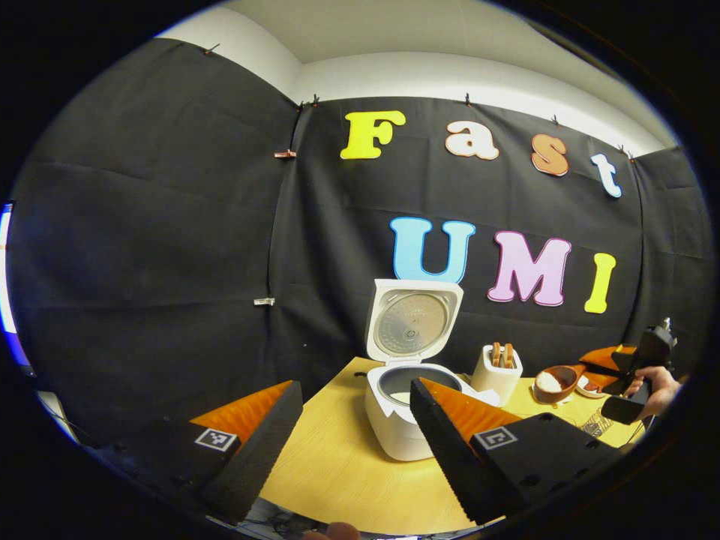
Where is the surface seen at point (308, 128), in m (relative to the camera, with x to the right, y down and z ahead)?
(-0.250, -0.813, 0.999)

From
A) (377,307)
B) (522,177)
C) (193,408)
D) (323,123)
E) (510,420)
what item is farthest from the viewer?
(323,123)

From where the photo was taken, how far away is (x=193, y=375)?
0.599 meters

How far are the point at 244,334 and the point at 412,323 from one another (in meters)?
0.691

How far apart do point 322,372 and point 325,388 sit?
33.9 cm

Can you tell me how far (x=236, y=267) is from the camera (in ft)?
2.663

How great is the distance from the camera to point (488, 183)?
78.8 cm

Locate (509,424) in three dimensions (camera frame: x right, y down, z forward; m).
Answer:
(0.065, 0.074, 0.066)

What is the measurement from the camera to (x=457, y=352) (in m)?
0.790

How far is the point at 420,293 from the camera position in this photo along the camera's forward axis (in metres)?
0.483

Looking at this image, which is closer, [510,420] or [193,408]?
[510,420]

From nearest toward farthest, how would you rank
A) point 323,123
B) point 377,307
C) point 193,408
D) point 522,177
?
point 377,307, point 193,408, point 522,177, point 323,123

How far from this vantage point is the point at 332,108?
3.198 feet

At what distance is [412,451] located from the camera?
12.18 inches

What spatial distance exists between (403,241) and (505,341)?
588mm

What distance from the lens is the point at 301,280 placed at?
1004mm

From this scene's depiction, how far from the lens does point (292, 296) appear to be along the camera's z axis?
39.71 inches

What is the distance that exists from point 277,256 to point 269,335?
41.0 cm

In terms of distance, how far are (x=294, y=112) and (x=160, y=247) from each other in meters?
1.002

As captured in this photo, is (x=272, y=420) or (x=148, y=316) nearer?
(x=272, y=420)

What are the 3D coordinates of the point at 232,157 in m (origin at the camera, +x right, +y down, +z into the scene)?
(-0.463, -0.476, 0.708)

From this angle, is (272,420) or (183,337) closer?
(272,420)

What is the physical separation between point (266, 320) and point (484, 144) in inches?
50.58
